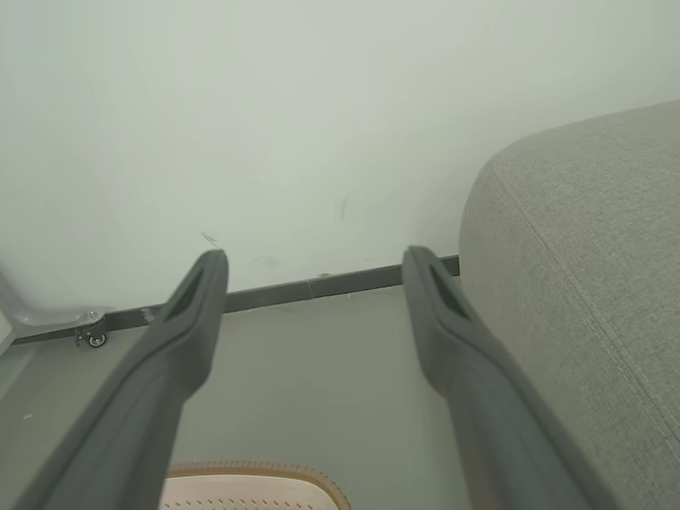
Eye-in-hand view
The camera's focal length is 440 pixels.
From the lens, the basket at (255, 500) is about 18in away.
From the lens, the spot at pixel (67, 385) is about 32in away.
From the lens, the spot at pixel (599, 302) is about 12in away.
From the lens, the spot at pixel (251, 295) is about 35in away.
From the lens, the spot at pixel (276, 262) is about 34in away.
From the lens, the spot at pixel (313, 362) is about 30in away.
